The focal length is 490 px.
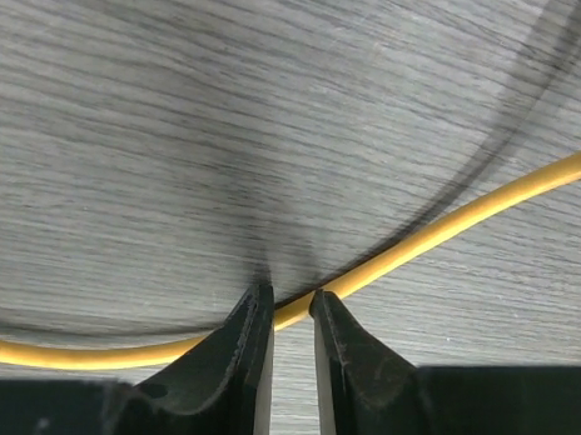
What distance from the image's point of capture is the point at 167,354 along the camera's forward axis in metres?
0.152

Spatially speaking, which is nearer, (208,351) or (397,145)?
(208,351)

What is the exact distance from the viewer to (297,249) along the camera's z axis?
5.55 inches

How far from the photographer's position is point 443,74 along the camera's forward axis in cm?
11.6

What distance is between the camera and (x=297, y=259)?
0.143m

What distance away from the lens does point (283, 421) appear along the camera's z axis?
0.196 metres

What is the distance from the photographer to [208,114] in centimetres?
11.3

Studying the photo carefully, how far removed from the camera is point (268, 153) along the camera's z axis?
0.397 feet

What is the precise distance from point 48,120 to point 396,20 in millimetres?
78

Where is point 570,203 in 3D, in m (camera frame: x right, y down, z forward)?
(0.085, -0.004, 0.147)

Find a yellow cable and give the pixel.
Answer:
(466,216)

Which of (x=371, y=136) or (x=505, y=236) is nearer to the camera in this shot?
(x=371, y=136)

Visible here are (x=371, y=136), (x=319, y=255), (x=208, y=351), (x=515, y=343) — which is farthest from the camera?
(x=515, y=343)

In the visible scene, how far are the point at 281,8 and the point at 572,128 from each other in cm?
8.5

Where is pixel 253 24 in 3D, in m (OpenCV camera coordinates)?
(-0.008, -0.040, 0.103)

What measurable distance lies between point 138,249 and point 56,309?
33 millimetres

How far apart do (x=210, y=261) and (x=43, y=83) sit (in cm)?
6.1

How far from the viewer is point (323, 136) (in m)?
0.121
